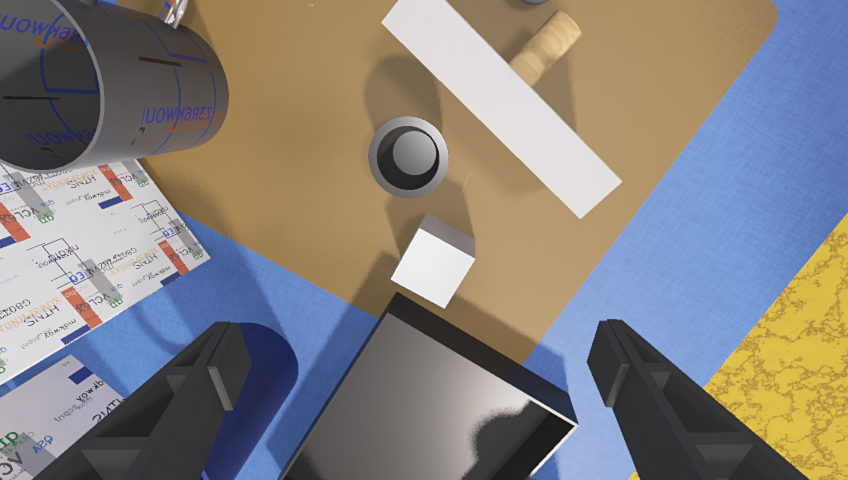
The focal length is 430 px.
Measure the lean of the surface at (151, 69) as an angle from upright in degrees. 1°.
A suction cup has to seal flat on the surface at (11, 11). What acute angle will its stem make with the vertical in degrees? 89°.
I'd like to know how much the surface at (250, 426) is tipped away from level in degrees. 90°.
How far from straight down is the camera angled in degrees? 19°.
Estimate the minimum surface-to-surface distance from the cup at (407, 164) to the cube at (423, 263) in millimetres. 17mm.
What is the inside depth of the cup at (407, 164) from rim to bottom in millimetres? 27mm.
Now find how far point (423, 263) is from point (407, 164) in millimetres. 64mm.
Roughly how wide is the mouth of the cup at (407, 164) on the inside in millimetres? 36mm.
